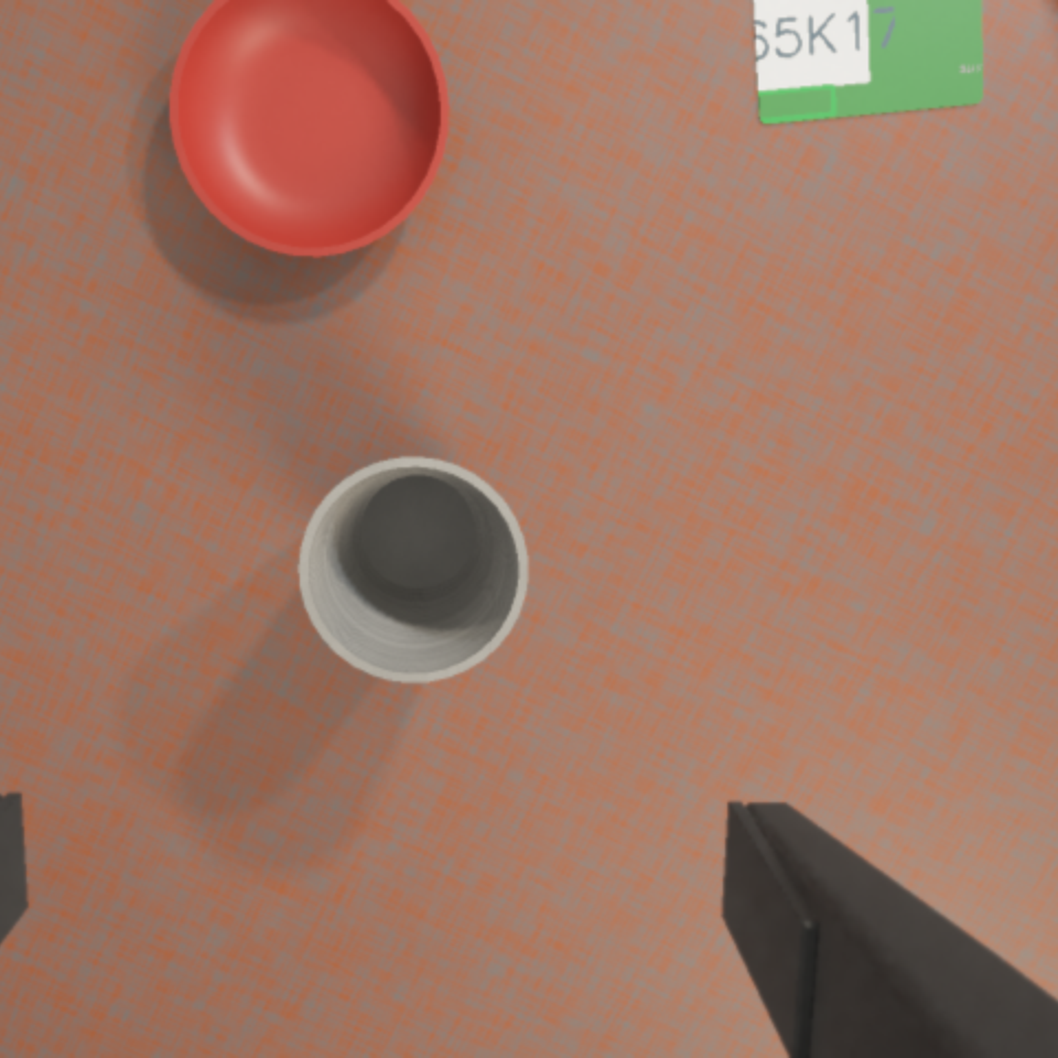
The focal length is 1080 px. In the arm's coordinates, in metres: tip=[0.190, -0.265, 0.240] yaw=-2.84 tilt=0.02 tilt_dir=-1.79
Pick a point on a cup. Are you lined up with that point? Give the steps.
Cup: pixel (413, 569)
Going straight down, the gripper lands at: (414, 540)
Gap right in the picture ≈ -0.001 m
Gap up in the picture ≈ -0.012 m
Picture right, in the arm's axes = (cos(yaw), sin(yaw)) = (cos(-2.84), sin(-2.84)) = (-0.955, -0.297)
Picture up, in the arm's axes = (-sin(yaw), cos(yaw)) = (0.297, -0.955)
Move = gap right * picture right + gap up * picture up = -0.001 * (-0.955, -0.297) + (-0.012) * (0.297, -0.955) = (-0.003, 0.012) m
Goal = tip + move = (0.190, -0.265) + (-0.003, 0.012) = (0.187, -0.253) m
Distance to move = sqrt((-0.003)^2 + 0.012^2) = 0.012 m
Lined up (within 0.02 m)? 0.012 < 0.02, so yes
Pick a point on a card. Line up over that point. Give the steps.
Card: pixel (865, 56)
Going straight down, the gripper lands at: (414, 540)
Gap right in the picture ≈ 0.171 m
Gap up in the picture ≈ 0.188 m
Picture right, in the arm's axes = (cos(yaw), sin(yaw)) = (cos(-2.84), sin(-2.84)) = (-0.955, -0.297)
Picture up, in the arm's axes = (-sin(yaw), cos(yaw)) = (0.297, -0.955)
Move = gap right * picture right + gap up * picture up = 0.171 * (-0.955, -0.297) + 0.188 * (0.297, -0.955) = (-0.107, -0.230) m
Goal = tip + move = (0.190, -0.265) + (-0.107, -0.230) = (0.083, -0.495) m
Distance to move = sqrt((-0.107)^2 + (-0.230)^2) = 0.254 m
Already lined up (within 0.02 m)? 0.254 >= 0.02, so no
